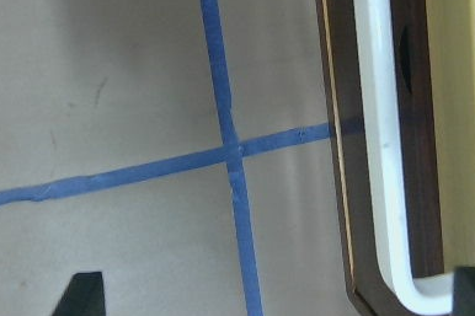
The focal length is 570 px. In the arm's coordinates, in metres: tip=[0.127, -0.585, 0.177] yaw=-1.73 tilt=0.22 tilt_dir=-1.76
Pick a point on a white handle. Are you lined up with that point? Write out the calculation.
White handle: at (422, 295)
Spot straight below the gripper: (185, 139)
Offset right in the image ≈ 0.062 m
Offset up in the image ≈ -0.026 m
Image right, in the arm's axes = (cos(yaw), sin(yaw)) = (cos(-1.73), sin(-1.73)) = (-0.159, -0.987)
Image up, in the arm's axes = (-sin(yaw), cos(yaw)) = (0.987, -0.159)
Move = offset right * image right + offset up * image up = 0.062 * (-0.159, -0.987) + (-0.026) * (0.987, -0.159) = (-0.036, -0.057) m
New position = tip + move = (0.127, -0.585) + (-0.036, -0.057) = (0.091, -0.642) m
Length of the move = sqrt((-0.036)^2 + (-0.057)^2) = 0.067 m
Lined up (within 0.02 m)? 0.067 >= 0.02, so no
